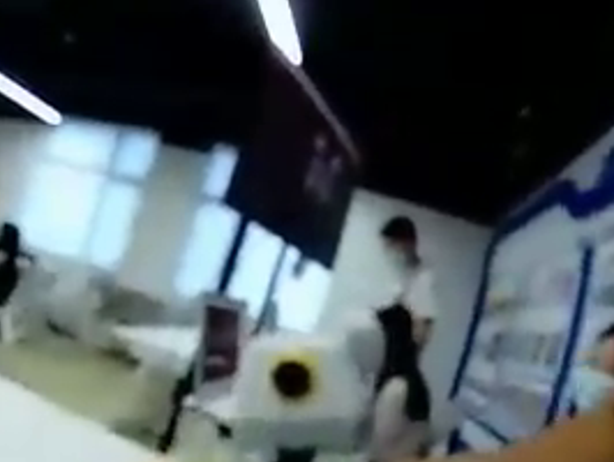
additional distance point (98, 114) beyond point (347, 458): 4.66m.
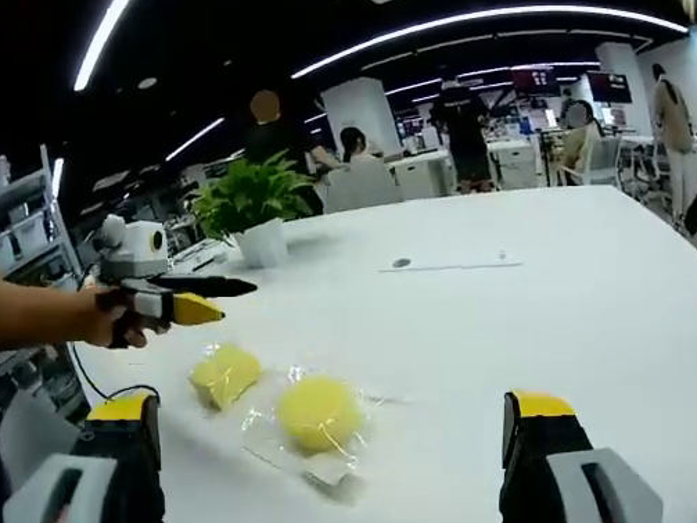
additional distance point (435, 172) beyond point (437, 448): 2.86m.
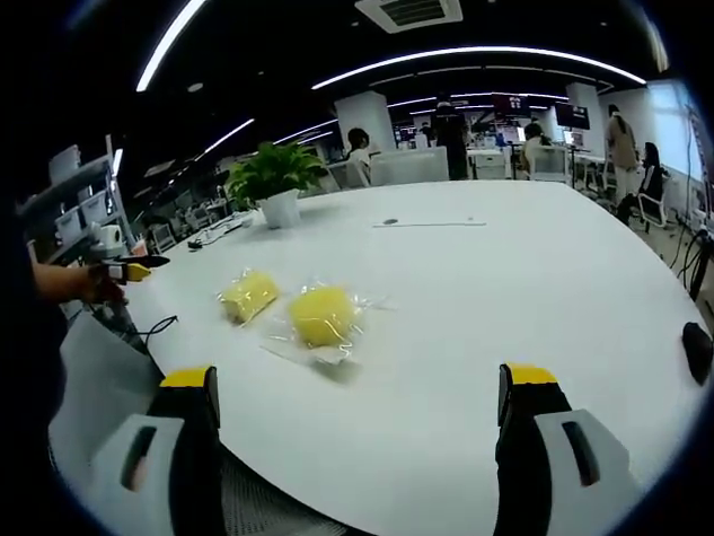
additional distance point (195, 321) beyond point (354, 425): 0.21m.
